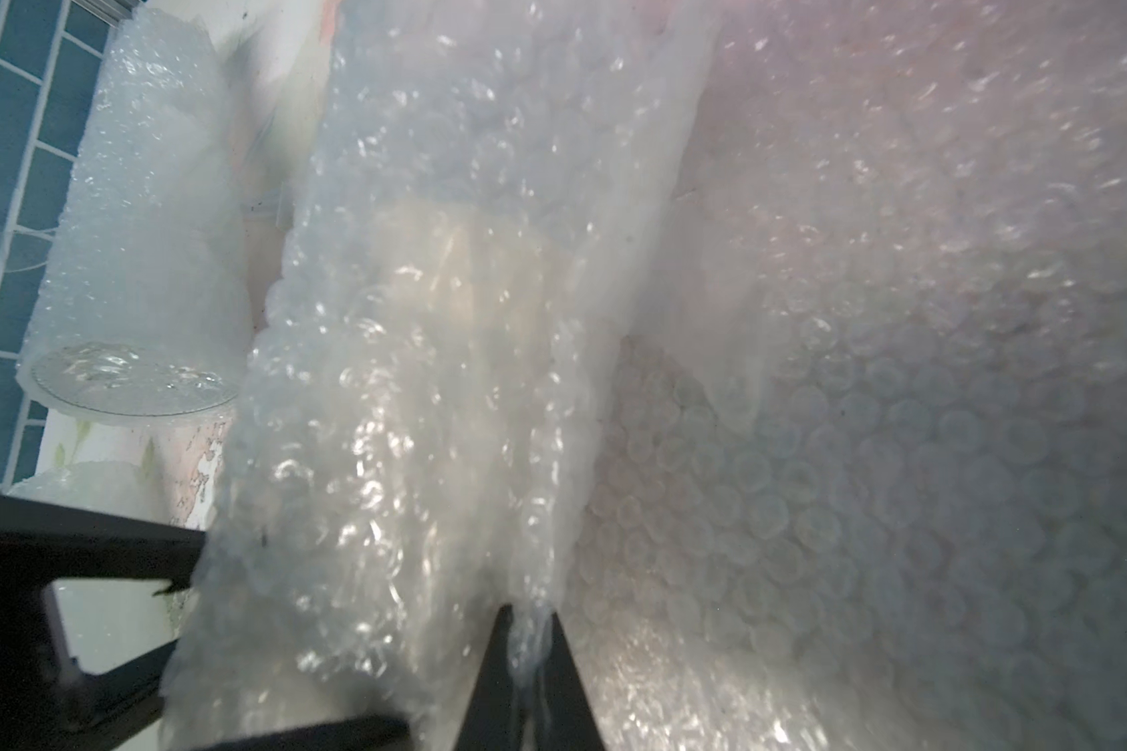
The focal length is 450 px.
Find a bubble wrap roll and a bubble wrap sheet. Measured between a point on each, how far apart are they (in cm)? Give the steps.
Bubble wrap roll: pixel (138, 340), depth ≈ 20.8 cm
Bubble wrap sheet: pixel (865, 548), depth ≈ 11.2 cm
Difference in the image plane ≈ 26.6 cm
Depth difference = 20.8 − 11.2 = 9.6 cm
Straight-line distance = √(difference in the image plane² + depth difference²) = √(26.6² + 9.6²) = 28.3 cm
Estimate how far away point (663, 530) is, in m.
0.136
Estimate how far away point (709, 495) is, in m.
0.132
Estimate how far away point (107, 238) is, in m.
0.219
